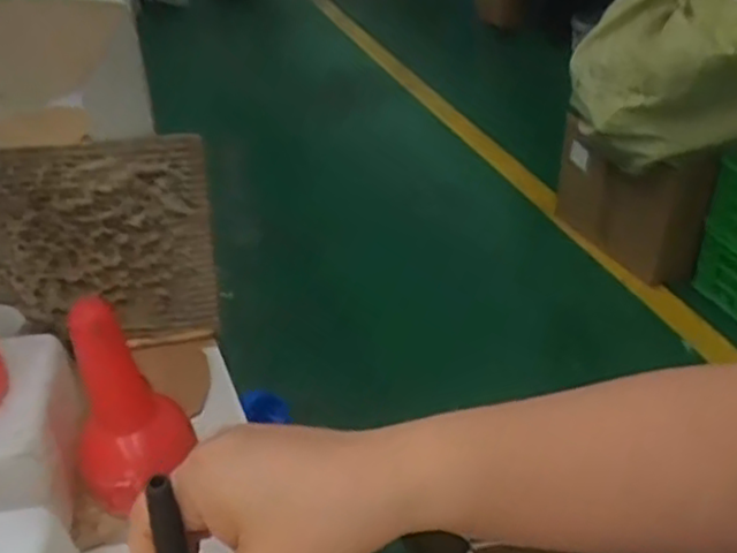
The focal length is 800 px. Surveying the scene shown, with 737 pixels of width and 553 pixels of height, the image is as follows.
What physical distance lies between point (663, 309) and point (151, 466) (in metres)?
1.66

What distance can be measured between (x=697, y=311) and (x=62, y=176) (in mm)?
1634

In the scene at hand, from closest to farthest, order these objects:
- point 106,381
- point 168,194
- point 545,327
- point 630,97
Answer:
point 106,381 → point 168,194 → point 630,97 → point 545,327

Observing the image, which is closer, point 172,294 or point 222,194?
point 172,294

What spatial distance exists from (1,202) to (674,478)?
513 millimetres

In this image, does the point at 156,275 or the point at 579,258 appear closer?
the point at 156,275

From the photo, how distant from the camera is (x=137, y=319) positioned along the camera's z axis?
670mm

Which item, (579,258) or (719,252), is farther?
(579,258)

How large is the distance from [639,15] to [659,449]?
5.703 ft

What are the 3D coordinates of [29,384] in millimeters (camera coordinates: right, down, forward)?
(-195, 62, 466)

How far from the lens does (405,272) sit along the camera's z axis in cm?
206.9

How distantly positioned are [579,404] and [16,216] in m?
0.46

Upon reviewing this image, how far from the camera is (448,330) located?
6.995 ft

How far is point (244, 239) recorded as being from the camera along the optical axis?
214.8cm

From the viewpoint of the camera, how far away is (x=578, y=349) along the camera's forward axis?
2.02 m

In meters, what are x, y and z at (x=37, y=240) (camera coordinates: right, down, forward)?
(-0.259, -0.028, 0.632)

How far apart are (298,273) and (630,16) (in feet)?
3.42

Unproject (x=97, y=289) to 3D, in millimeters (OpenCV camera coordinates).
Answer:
(-220, 11, 656)

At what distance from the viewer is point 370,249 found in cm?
205.7

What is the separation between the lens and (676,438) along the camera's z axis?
33.9 cm

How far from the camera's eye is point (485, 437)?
0.34m

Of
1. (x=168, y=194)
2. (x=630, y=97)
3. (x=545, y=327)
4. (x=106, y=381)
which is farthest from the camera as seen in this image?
(x=545, y=327)

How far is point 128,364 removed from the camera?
1.545ft
